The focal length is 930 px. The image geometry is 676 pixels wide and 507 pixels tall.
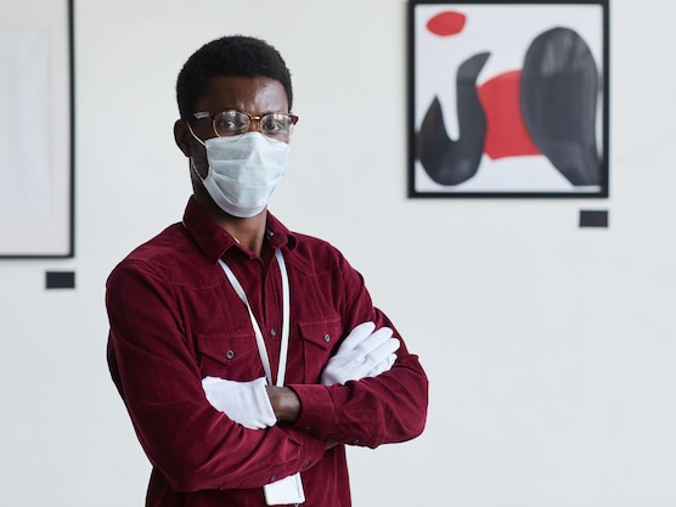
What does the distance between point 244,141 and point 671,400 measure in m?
2.21

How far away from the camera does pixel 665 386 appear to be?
3.05 m

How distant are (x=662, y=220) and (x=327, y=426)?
2.06 m

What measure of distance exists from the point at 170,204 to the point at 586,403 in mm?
1495

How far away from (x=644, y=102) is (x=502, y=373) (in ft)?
3.26

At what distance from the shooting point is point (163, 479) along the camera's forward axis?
4.38 ft

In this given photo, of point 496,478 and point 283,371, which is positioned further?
point 496,478

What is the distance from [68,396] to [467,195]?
1.44 metres

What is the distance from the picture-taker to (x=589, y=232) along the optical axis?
9.93ft

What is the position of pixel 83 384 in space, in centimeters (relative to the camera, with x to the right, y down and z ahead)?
(-82, 42, 297)

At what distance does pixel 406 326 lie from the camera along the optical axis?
9.86 feet

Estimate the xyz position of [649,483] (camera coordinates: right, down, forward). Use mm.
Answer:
(1019, 751, 3051)

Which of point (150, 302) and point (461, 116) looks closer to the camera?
point (150, 302)

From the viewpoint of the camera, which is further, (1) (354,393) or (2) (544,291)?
(2) (544,291)

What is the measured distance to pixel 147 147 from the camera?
117 inches

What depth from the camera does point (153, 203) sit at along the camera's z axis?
297 centimetres

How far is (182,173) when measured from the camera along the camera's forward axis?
299cm

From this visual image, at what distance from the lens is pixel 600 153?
3.01 m

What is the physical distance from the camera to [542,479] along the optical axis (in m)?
3.03

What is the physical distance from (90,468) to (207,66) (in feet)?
6.59

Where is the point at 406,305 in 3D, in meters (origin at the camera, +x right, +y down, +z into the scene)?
(0.22, 0.17, 3.01)
